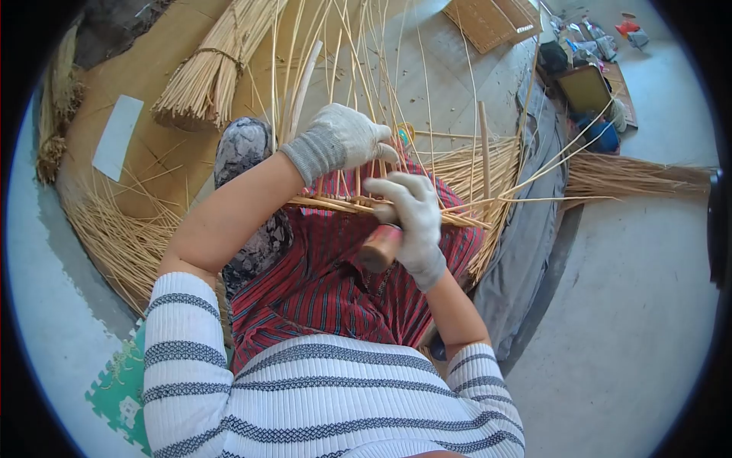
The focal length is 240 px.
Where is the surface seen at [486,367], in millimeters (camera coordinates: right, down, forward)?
(189, 219, 290)

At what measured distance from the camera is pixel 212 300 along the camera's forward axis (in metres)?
0.207

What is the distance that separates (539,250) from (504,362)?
709mm

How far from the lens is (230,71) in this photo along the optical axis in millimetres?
531

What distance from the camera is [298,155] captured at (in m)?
0.252

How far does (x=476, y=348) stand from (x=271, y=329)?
34.0cm

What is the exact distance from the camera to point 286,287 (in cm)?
39.5

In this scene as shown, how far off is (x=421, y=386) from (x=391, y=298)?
0.861 feet

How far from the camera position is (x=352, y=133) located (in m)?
0.286

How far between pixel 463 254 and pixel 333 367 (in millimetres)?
404

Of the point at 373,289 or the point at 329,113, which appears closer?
the point at 329,113

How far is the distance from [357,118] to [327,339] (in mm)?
288

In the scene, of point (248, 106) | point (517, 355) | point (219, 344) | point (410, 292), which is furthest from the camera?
point (517, 355)

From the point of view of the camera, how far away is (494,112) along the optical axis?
101.0 centimetres

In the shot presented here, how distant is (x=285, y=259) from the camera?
389 mm

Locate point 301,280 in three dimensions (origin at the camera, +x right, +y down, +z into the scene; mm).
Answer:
(-124, 98, 428)

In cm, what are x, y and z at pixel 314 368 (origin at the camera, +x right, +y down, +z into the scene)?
(-5.4, 14.5, 20.8)

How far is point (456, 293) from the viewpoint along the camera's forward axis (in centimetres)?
35.6

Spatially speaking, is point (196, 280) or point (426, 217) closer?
point (196, 280)

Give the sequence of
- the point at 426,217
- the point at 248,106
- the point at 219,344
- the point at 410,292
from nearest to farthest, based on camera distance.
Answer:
the point at 219,344
the point at 426,217
the point at 410,292
the point at 248,106

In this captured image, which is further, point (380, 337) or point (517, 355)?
point (517, 355)

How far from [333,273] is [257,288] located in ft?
0.559

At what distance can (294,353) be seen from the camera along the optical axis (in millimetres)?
224
